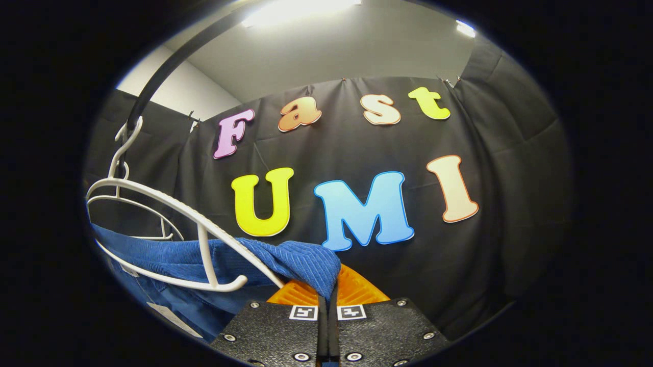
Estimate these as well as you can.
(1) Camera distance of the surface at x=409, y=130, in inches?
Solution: The surface at x=409, y=130 sits about 23.9 in away.
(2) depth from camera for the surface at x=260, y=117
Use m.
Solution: It's 0.762 m away.
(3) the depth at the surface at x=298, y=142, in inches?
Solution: Maybe 26.7 in.
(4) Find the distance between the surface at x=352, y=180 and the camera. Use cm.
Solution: Its depth is about 59.6 cm.
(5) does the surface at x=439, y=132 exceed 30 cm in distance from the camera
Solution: yes
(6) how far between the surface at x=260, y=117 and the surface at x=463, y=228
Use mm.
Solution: 1124 mm or so.
